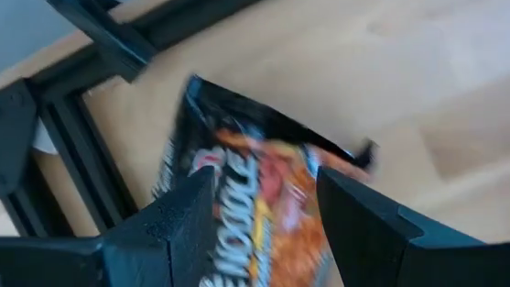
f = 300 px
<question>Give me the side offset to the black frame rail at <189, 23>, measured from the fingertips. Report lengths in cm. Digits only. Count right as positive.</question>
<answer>-3.8</answer>
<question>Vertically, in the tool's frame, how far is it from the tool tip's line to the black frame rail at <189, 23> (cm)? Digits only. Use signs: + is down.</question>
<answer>-5.2</answer>
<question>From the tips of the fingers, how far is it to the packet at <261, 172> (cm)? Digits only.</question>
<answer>4.3</answer>
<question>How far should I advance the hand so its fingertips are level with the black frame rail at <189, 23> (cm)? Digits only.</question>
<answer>8.3</answer>
